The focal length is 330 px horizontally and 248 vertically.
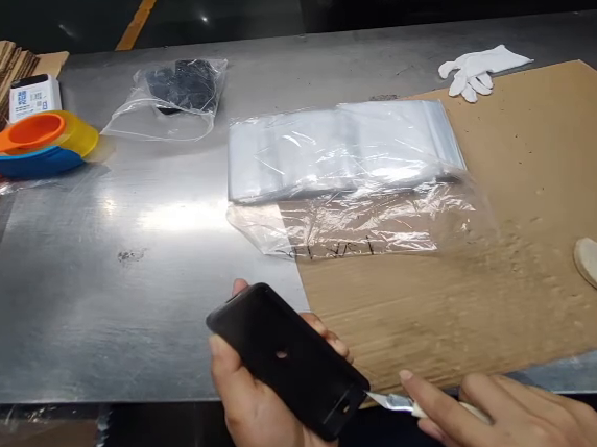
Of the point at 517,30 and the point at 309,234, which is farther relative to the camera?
the point at 517,30

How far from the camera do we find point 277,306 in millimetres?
259

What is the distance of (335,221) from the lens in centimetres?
40.9

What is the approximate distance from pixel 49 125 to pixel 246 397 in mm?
531

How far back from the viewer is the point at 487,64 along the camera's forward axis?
447mm

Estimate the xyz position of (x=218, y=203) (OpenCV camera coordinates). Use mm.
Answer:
(-105, -38, 449)

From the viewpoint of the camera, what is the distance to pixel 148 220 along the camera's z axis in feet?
1.503

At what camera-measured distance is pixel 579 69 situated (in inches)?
17.02

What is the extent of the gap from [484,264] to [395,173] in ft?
0.537

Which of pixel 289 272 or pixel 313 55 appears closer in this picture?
pixel 289 272

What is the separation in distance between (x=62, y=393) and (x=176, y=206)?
0.879 ft

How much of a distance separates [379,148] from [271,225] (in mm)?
186

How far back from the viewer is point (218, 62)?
0.532 m

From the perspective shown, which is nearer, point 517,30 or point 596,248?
point 596,248

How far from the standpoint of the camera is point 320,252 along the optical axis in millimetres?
402

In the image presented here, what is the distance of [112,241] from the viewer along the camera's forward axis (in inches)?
17.99

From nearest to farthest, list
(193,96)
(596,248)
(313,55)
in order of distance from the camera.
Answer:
(596,248)
(193,96)
(313,55)

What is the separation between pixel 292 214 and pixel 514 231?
0.262 meters

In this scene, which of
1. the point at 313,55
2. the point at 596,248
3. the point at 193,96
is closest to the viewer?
the point at 596,248

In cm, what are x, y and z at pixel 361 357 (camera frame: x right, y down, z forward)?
(6.2, 16.7, 36.6)

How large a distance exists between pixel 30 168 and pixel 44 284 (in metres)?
0.220

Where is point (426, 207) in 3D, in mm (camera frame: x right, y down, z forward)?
(155, -25, 397)

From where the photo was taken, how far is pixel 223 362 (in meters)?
0.231
